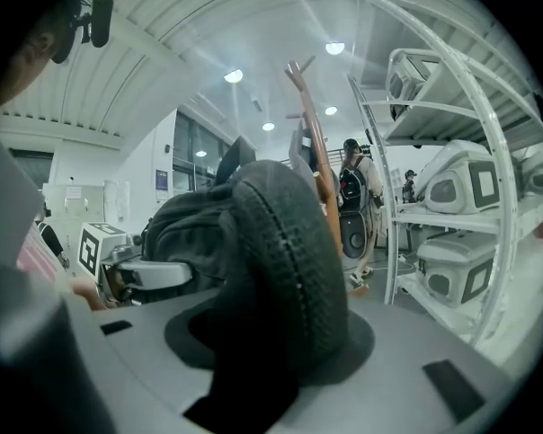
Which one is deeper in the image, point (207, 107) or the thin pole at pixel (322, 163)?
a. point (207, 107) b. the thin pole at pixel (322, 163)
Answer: a.
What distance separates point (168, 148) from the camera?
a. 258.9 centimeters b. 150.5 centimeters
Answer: a.
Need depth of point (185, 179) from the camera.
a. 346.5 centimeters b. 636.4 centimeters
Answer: a.
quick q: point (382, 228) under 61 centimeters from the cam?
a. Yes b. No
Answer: b.
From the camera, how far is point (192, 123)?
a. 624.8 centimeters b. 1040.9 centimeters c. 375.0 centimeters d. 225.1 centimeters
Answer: c.
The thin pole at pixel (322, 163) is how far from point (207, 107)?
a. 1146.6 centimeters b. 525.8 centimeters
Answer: b.
